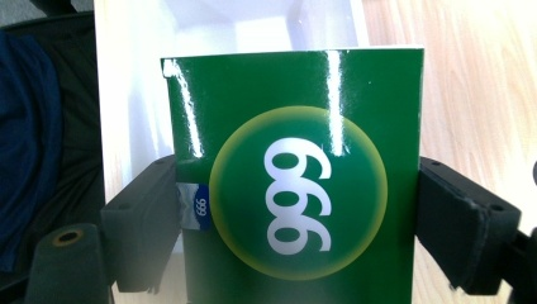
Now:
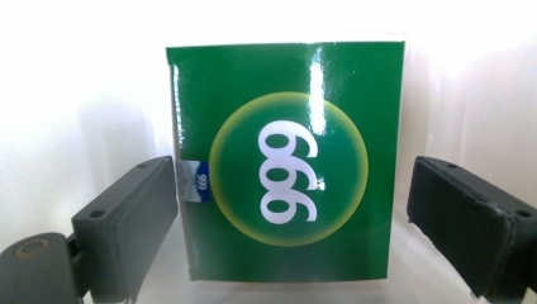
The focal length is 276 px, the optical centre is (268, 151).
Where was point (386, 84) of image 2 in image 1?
moved
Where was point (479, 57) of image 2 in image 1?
hidden
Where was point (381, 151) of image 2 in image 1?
moved
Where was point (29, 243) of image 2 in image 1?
on the gripper
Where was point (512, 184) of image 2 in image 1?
hidden
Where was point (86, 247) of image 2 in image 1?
on the gripper
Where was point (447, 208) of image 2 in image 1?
on the gripper
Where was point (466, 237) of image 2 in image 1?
on the gripper
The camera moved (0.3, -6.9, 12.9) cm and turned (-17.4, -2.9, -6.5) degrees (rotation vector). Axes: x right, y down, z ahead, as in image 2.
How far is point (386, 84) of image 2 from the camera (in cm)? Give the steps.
Same point in image 1: it moved, so can't triangulate
Depth by eye ≈ 7.6 cm
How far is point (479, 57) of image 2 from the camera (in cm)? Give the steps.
Same point in image 1: hidden, so can't triangulate
Depth by eye ≈ 16.4 cm
